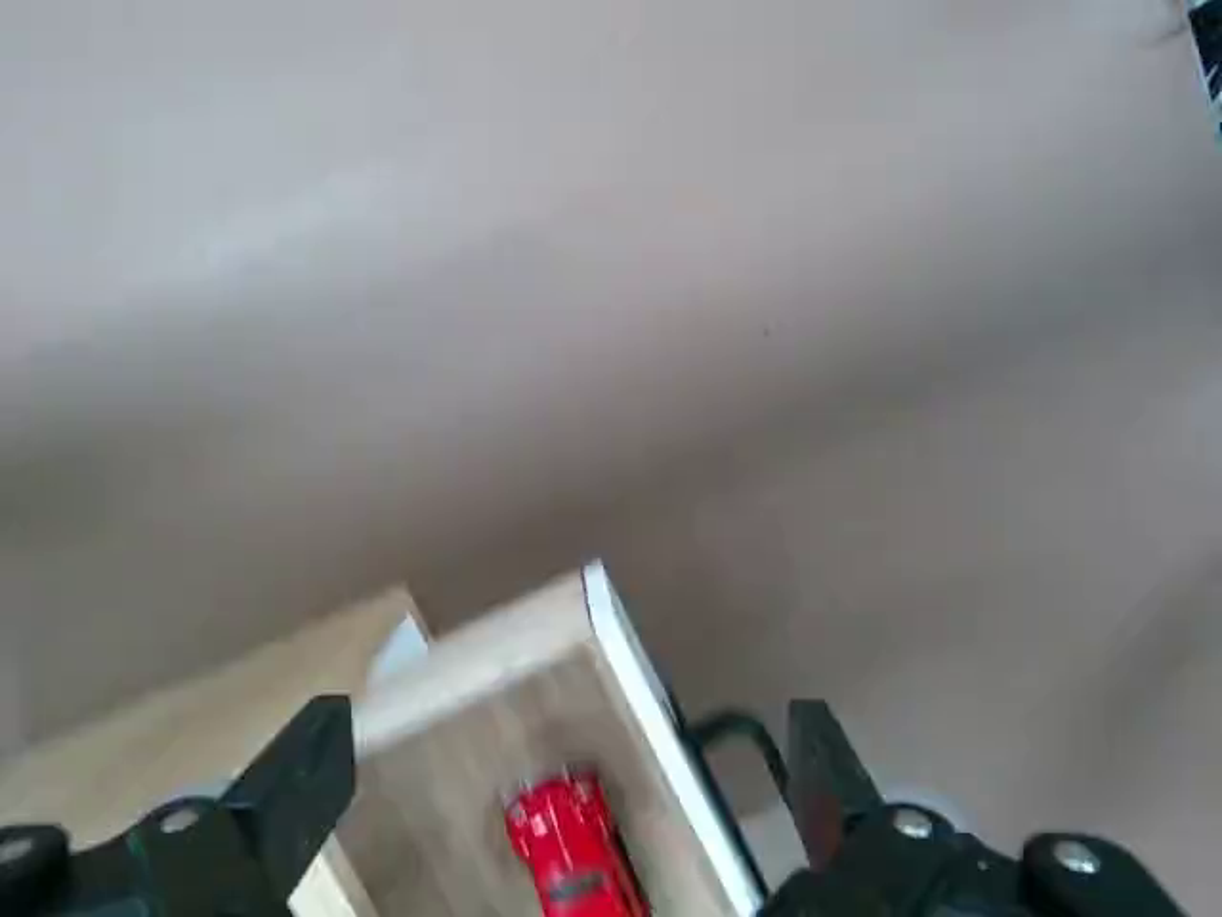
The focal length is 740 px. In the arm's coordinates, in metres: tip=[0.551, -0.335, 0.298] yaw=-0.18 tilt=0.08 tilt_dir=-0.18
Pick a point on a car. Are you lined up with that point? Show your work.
Car: pixel (568, 862)
Spot straight below the gripper: (567, 490)
Error right in the picture ≈ -0.003 m
Error up in the picture ≈ -0.137 m
Picture right, in the arm's axes = (cos(yaw), sin(yaw)) = (cos(-0.18), sin(-0.18)) = (0.984, -0.179)
Picture up, in the arm's axes = (-sin(yaw), cos(yaw)) = (0.179, 0.984)
Move = error right × picture right + error up × picture up = -0.003 × (0.984, -0.179) + (-0.137) × (0.179, 0.984) = (-0.027, -0.134) m
Target = tip + move = (0.551, -0.335) + (-0.027, -0.134) = (0.524, -0.469) m
Distance to move = √((-0.027)² + (-0.134)²) = 0.137 m
Lined up (within 0.02 m)? 0.137 ≥ 0.02, so no
